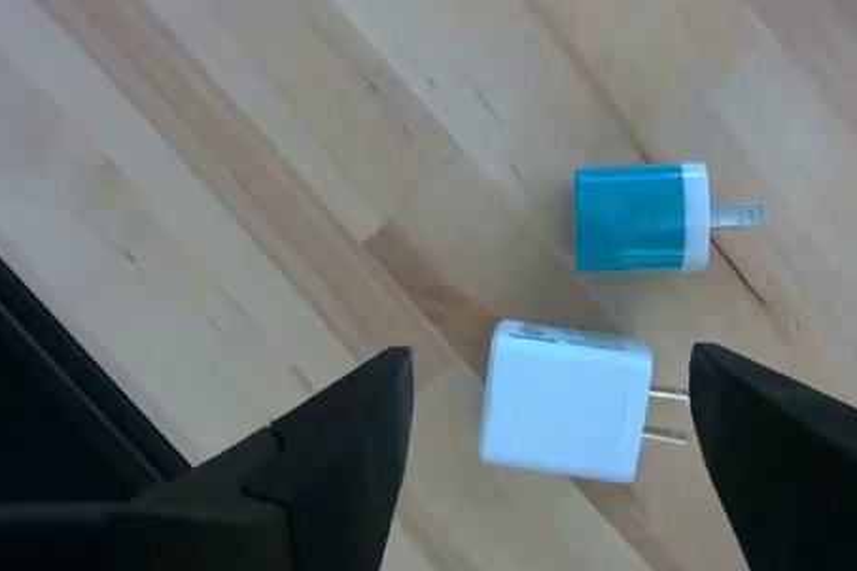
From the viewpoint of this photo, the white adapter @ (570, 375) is 6.7 inches away.
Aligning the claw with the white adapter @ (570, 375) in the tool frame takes 0.3 inches to the right and 1.2 inches down.
